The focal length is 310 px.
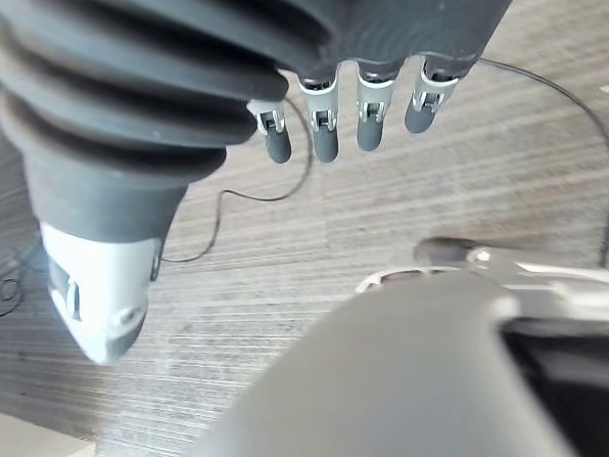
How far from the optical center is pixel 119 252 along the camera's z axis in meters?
0.123

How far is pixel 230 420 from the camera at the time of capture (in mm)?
76

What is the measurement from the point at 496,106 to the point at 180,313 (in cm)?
88.9

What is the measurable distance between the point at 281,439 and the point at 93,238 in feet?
0.321

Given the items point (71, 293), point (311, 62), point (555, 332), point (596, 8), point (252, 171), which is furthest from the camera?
point (252, 171)

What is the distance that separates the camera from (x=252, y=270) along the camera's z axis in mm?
771

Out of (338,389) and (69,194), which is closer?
(338,389)

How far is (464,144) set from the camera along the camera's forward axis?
586 mm

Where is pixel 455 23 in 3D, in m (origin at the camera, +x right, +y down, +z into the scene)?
(0.046, -0.062, 0.096)

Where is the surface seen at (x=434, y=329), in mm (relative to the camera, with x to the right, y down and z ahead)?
(33, 26, 77)

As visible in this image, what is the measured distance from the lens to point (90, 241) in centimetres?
11.6

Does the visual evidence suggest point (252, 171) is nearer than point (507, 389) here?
No

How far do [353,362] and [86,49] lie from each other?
73 millimetres

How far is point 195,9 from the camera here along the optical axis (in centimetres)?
6.0

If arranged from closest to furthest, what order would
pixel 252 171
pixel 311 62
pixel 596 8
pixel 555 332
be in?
pixel 311 62 → pixel 555 332 → pixel 596 8 → pixel 252 171

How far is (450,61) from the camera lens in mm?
120

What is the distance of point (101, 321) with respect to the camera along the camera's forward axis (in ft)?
0.476

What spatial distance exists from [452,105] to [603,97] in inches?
8.92

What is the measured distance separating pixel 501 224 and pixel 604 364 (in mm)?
553

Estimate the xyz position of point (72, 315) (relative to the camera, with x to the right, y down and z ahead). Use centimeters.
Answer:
(-10.9, 4.1, 14.3)

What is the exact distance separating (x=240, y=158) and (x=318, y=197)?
0.860ft

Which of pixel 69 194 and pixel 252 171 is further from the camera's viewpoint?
pixel 252 171

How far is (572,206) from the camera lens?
0.504 metres
